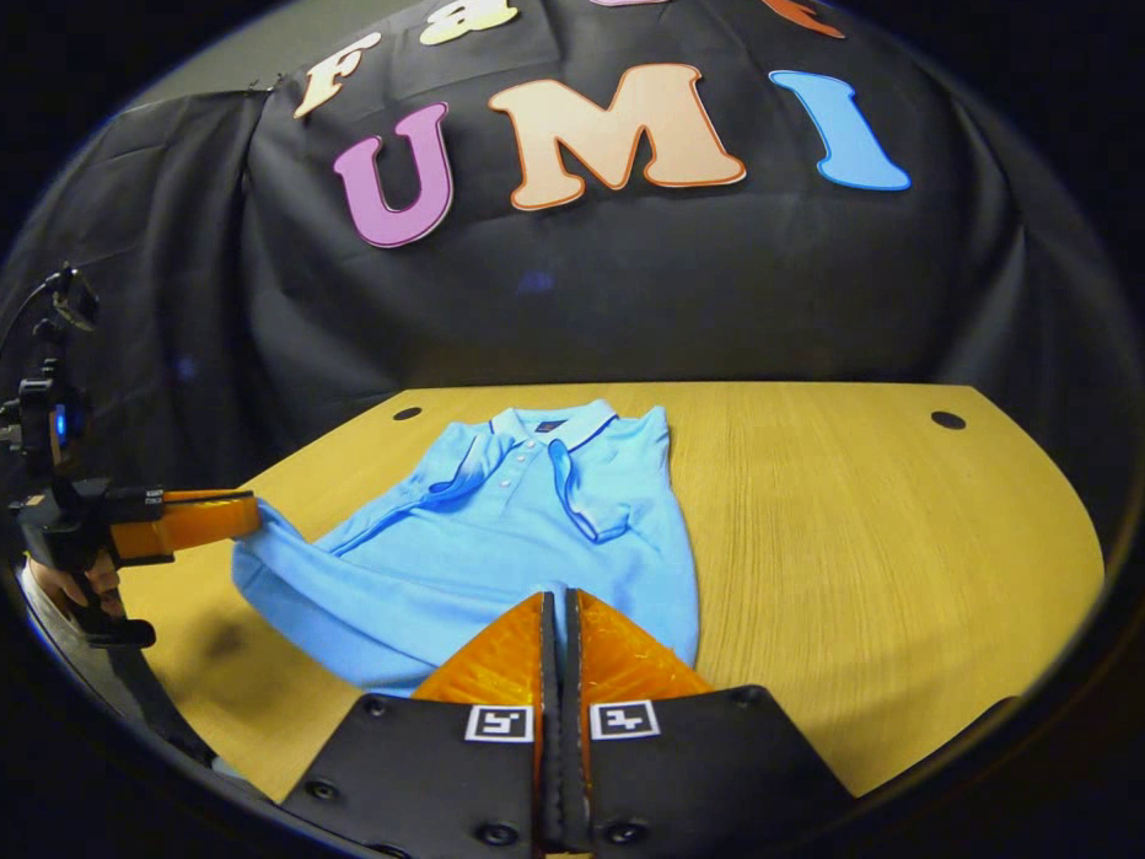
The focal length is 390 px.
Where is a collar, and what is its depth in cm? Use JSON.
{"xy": [582, 418], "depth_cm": 50.6}
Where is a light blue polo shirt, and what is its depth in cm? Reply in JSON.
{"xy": [533, 506], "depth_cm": 35.4}
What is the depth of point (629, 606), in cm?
23.2
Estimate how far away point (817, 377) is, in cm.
52.4
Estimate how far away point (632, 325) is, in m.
0.589
